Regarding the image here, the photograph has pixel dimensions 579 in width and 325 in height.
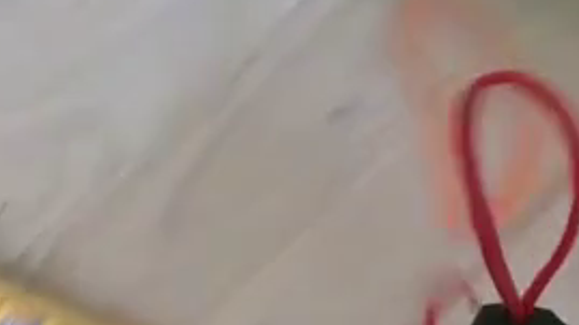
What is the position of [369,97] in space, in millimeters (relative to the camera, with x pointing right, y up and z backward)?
(24, 19, -207)

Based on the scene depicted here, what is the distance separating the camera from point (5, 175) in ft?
0.658

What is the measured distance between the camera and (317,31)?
20.4 cm

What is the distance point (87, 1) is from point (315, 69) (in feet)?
0.198

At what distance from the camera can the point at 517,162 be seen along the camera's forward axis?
212 millimetres

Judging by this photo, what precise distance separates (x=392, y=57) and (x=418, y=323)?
0.273 ft

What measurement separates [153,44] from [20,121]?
0.039 m

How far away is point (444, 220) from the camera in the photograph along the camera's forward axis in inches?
8.36

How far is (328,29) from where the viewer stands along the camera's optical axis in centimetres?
20.4

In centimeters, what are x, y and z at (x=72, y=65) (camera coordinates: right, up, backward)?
(-5.4, 2.5, -20.0)

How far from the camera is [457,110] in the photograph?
0.687 feet

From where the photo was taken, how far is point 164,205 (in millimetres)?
204

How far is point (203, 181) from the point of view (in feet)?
0.672

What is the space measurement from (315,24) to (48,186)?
0.083 m

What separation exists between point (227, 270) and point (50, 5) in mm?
83

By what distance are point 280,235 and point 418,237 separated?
0.042m

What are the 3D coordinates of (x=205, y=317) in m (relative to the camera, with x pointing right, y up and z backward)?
(-0.023, -0.045, -0.208)

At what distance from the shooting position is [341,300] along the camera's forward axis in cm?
21.3
